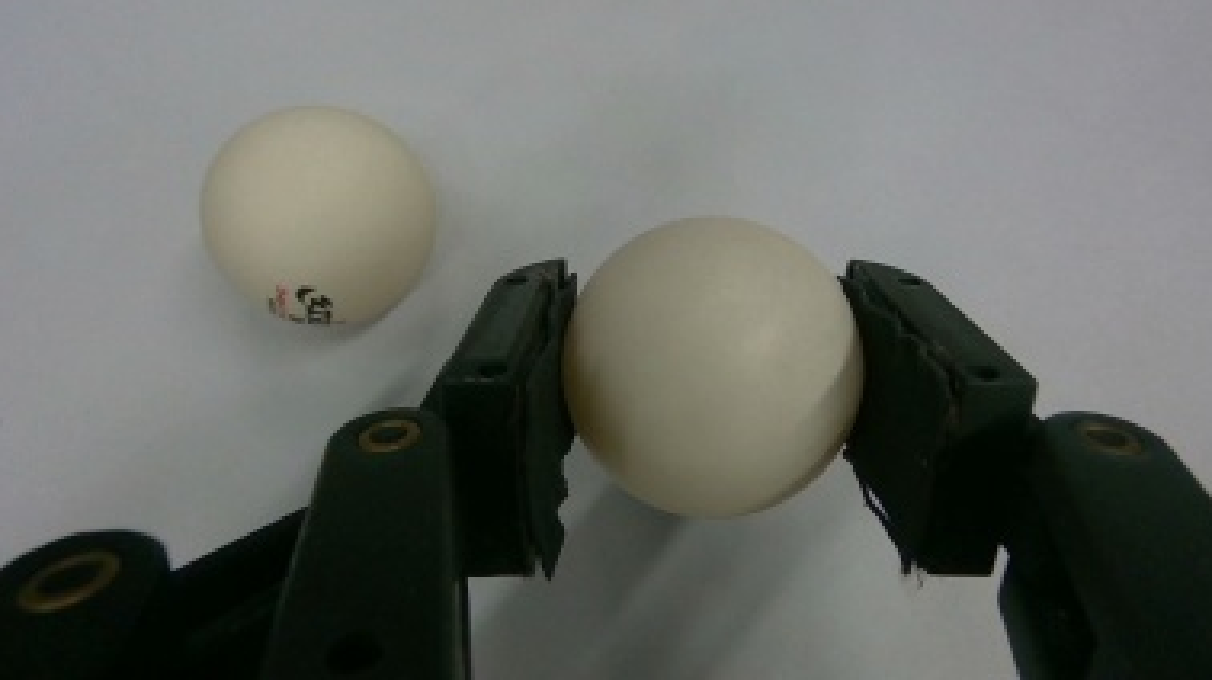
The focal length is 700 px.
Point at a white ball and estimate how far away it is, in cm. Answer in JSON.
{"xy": [713, 354], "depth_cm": 7.9}
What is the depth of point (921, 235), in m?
0.157
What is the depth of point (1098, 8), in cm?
18.6
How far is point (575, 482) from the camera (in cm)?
13.3
